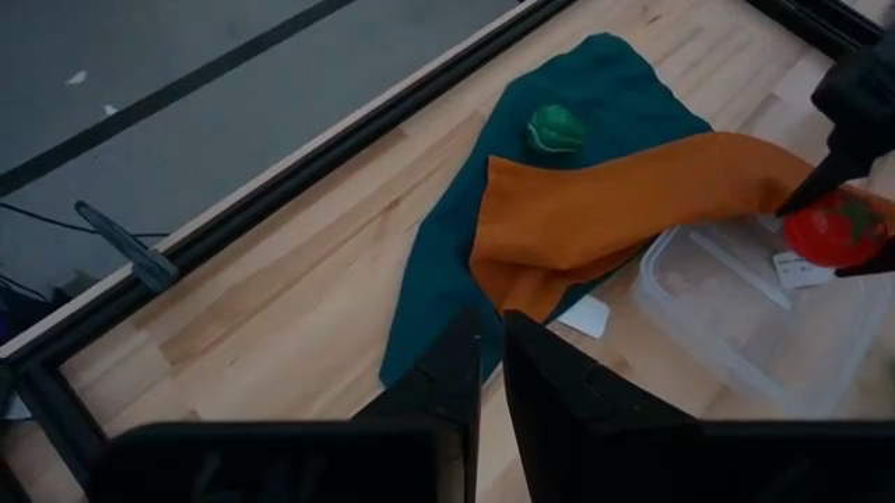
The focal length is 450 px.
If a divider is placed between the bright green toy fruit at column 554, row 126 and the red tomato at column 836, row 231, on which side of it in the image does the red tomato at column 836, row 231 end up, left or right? right
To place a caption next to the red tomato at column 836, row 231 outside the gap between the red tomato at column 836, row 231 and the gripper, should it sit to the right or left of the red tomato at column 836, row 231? right
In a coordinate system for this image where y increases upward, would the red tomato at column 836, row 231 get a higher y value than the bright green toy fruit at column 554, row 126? no
